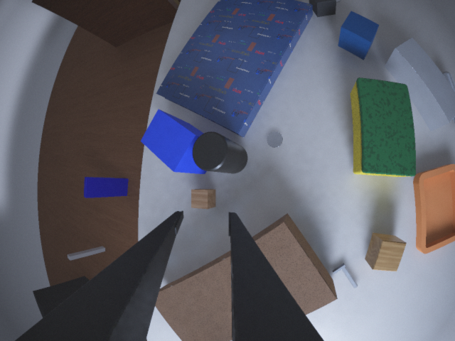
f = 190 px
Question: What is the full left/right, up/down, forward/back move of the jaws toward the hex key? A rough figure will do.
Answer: Should be 14 cm to the right, 10 cm down and 3 cm forward.

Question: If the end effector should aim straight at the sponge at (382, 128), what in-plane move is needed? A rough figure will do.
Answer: Move 15 cm to the right and 6 cm up.

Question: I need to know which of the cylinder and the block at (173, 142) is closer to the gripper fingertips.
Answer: Closest is the cylinder.

